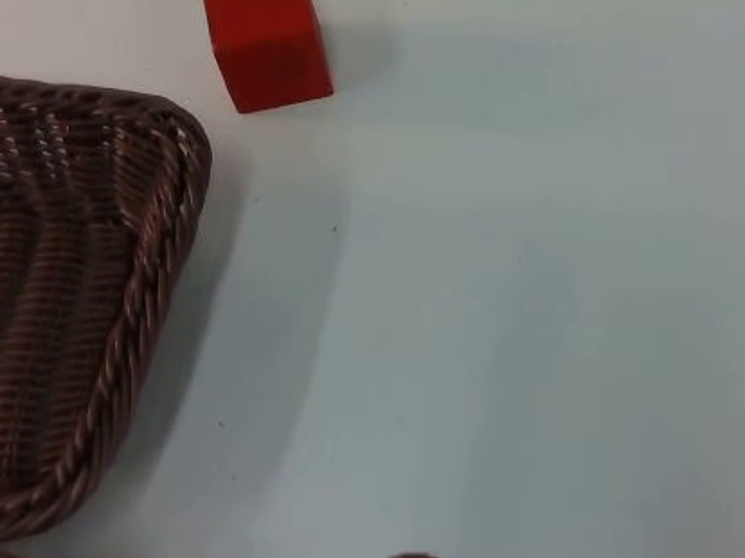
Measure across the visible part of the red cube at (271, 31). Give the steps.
Actual size ≈ 4.9 cm
Endpoints: (214, 44), (317, 22)
Size in the image = √((317 - 214)² + (44 - 22)²) = 105 px
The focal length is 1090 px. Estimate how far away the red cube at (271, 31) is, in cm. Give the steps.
Distance from the camera = focal length · actual size / size in the image = 1090 · 4.9 / 105 = 50.9 cm
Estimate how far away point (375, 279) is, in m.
0.504
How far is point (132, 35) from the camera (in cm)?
57.5
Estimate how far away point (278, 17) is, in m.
0.512
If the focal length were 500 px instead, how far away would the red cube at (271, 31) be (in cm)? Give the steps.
Distance from the camera = focal length · actual size / size in the image = 500 · 4.9 / 105 = 23.3 cm
